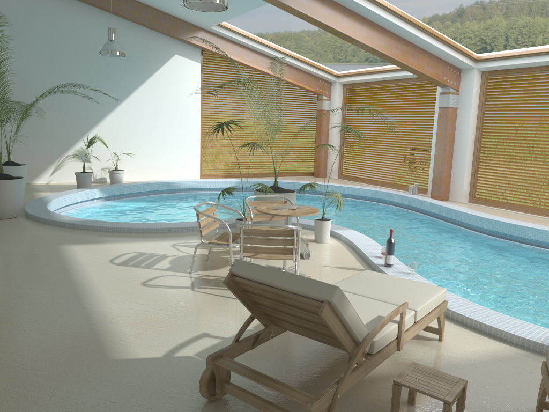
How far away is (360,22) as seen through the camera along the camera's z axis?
933cm

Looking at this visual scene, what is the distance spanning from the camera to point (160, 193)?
1253cm

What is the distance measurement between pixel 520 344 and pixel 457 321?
556 mm

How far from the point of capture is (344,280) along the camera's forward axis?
378cm

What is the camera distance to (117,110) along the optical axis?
12.4 m

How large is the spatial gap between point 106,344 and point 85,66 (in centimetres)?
1009

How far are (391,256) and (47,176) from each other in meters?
9.56

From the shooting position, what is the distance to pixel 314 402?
89.3 inches

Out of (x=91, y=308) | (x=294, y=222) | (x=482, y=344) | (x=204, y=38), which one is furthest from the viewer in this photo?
(x=204, y=38)

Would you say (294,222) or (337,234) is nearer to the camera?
(337,234)

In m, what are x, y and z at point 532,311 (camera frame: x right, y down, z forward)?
(2.79, 1.15, 5.14)

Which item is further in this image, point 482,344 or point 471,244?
point 471,244

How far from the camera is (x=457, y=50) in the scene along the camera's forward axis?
33.4ft

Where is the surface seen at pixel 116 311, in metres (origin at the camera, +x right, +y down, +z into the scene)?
(-1.36, 0.91, 4.09)

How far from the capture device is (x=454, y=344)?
3704 mm

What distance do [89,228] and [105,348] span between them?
157 inches

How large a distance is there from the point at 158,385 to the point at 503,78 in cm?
1034

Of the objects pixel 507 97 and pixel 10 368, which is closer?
pixel 10 368

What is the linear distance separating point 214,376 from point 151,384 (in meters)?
0.46

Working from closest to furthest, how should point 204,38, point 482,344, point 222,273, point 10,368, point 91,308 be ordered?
point 10,368, point 482,344, point 91,308, point 222,273, point 204,38

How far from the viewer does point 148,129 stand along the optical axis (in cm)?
1286

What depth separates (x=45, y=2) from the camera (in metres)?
11.2

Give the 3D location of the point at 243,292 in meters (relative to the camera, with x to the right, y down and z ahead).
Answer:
(-0.18, 0.51, 2.78)
